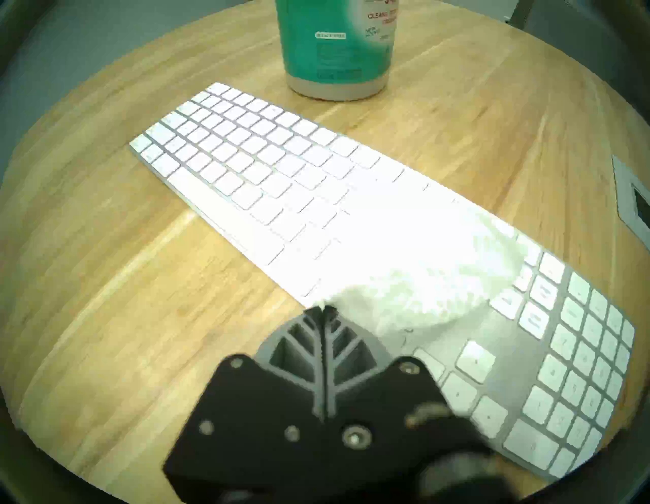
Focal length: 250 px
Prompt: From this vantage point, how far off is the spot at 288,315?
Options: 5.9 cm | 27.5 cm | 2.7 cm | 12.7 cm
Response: 12.7 cm

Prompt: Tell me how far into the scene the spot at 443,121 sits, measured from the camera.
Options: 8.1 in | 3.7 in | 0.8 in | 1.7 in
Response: 8.1 in

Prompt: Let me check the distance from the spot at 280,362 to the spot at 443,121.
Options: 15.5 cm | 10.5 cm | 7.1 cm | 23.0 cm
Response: 23.0 cm

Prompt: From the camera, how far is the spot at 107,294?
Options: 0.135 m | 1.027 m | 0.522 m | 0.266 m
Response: 0.135 m

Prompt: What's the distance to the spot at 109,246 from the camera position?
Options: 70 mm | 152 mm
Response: 152 mm

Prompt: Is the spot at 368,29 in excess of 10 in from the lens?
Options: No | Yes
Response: No

